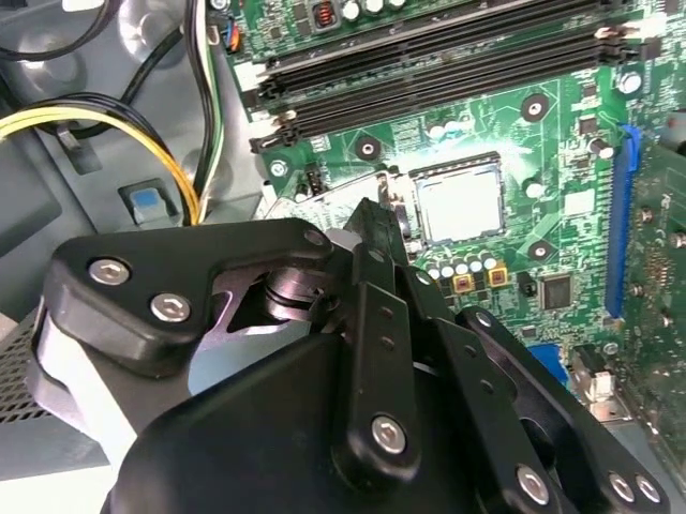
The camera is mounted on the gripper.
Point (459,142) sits 19.5 cm from the camera.
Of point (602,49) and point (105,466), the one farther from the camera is point (602,49).
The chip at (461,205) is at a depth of 20.4 cm.
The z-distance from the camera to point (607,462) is 8.4 cm.
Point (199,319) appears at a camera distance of 7.4 cm.
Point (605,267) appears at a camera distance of 22.7 cm.
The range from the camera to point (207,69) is 17.8 cm.
